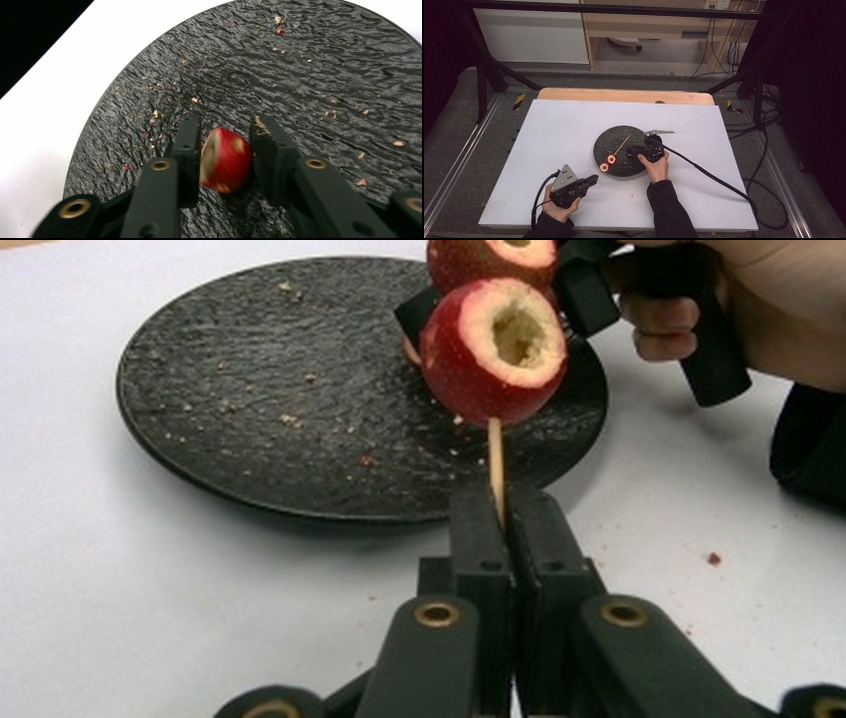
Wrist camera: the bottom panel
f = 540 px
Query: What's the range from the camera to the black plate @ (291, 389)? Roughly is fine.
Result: Approximately 9 in.
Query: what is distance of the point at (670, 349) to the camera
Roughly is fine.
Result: Approximately 9 in.
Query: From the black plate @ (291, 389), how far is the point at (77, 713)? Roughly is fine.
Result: Approximately 6 in.
